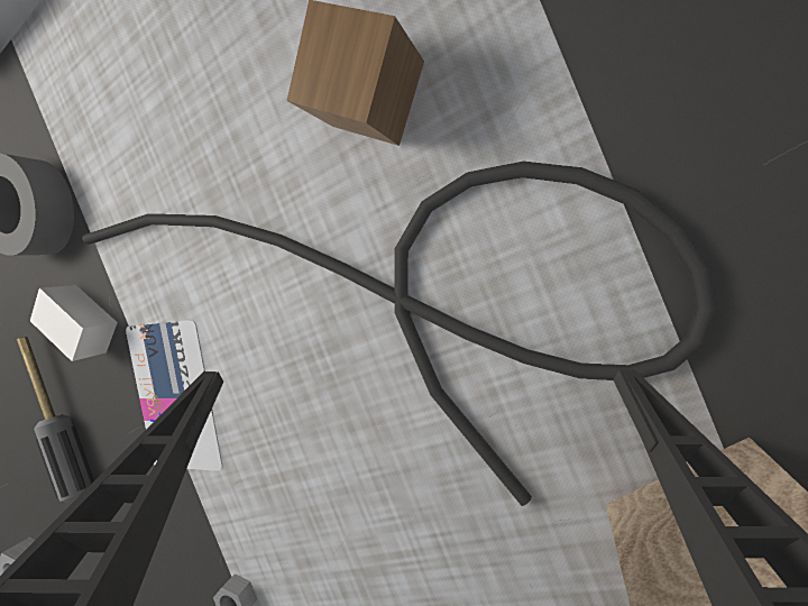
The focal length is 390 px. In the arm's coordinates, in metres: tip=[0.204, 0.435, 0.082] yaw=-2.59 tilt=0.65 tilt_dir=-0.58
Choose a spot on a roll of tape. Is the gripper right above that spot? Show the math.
Roll of tape: at (37, 205)
Spot straight below the gripper: (459, 331)
Offset right in the picture ≈ -0.231 m
Offset up in the picture ≈ 0.061 m
Picture right, in the arm's axes = (cos(yaw), sin(yaw)) = (cos(-2.59), sin(-2.59)) = (-0.852, -0.524)
Picture up, in the arm's axes = (-sin(yaw), cos(yaw)) = (0.524, -0.852)
Move = offset right × picture right + offset up × picture up = -0.231 × (-0.852, -0.524) + 0.061 × (0.524, -0.852) = (0.229, 0.069) m
Target = tip + move = (0.204, 0.435) + (0.229, 0.069) = (0.433, 0.504) m
Distance to move = √(0.229² + 0.069²) = 0.239 m
Lined up (within 0.02 m)? 0.239 ≥ 0.02, so no
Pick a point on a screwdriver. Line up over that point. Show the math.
Screwdriver: at (57, 439)
Spot straight below the gripper: (459, 331)
Offset right in the picture ≈ -0.253 m
Offset up in the picture ≈ -0.081 m
Picture right, in the arm's axes = (cos(yaw), sin(yaw)) = (cos(-2.59), sin(-2.59)) = (-0.852, -0.524)
Picture up, in the arm's axes = (-sin(yaw), cos(yaw)) = (0.524, -0.852)
Move = offset right × picture right + offset up × picture up = -0.253 × (-0.852, -0.524) + (-0.081) × (0.524, -0.852) = (0.173, 0.202) m
Target = tip + move = (0.204, 0.435) + (0.173, 0.202) = (0.377, 0.637) m
Distance to move = √(0.173² + 0.202²) = 0.266 m
Lined up before the move (within 0.02 m)? 0.266 ≥ 0.02, so no
